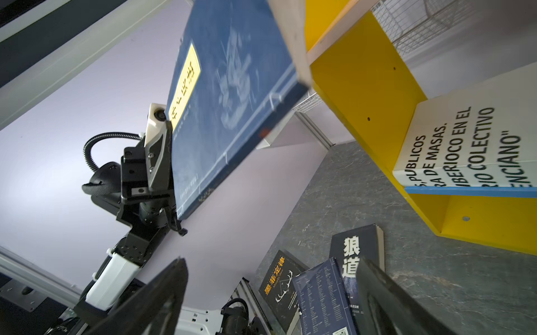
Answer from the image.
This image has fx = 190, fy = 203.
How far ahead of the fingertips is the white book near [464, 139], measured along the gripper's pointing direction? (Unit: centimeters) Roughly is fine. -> About 18 cm
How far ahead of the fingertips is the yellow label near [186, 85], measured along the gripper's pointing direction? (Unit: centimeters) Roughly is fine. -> About 12 cm
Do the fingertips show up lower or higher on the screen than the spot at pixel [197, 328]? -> Higher
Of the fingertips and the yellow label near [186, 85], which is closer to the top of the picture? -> The yellow label near [186, 85]
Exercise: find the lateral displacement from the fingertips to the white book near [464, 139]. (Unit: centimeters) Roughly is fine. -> 26 cm to the right
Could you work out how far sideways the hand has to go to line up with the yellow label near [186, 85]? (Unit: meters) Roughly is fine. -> 0.07 m to the left
